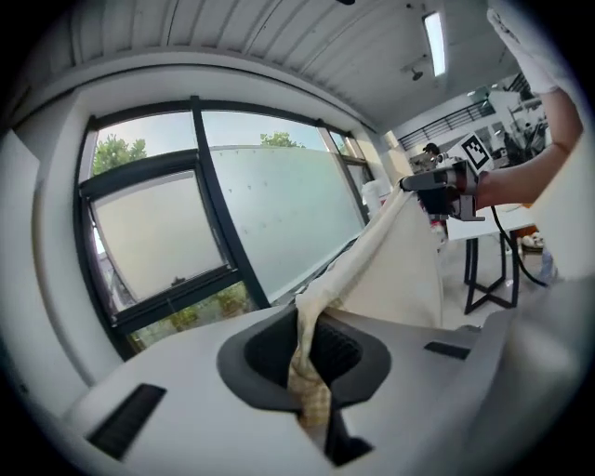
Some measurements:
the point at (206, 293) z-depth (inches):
26.6
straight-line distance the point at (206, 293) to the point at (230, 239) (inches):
13.3
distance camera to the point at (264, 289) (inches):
37.4
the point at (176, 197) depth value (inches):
29.5
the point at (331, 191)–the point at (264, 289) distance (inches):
50.2
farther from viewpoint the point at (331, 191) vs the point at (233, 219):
point at (331, 191)
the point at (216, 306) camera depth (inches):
30.6
